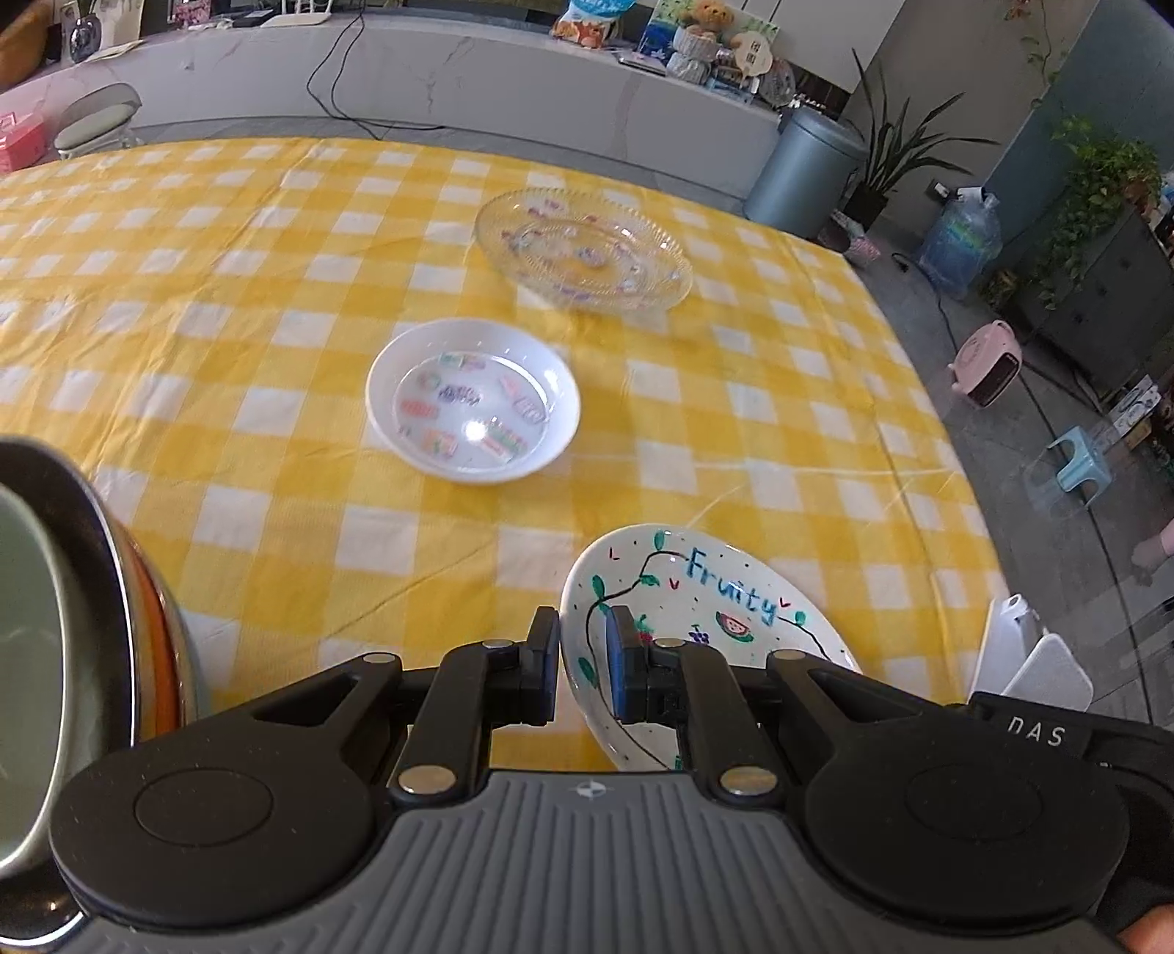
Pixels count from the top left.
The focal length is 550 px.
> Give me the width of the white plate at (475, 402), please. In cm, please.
9.6 centimeters.
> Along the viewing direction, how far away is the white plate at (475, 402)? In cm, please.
24.7 centimeters.
